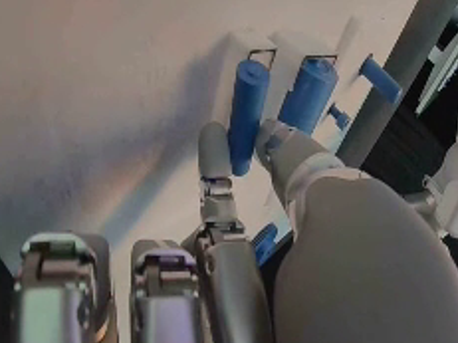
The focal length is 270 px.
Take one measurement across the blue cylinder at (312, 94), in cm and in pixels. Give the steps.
Physical span ≈ 2.0 cm
Edge pixels: (294, 85), (326, 101)
Apparent span = √((326 - 294)² + (101 - 85)²) = 36 px
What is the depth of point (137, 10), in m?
0.07
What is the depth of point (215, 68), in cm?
11.4
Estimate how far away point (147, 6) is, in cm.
7.3
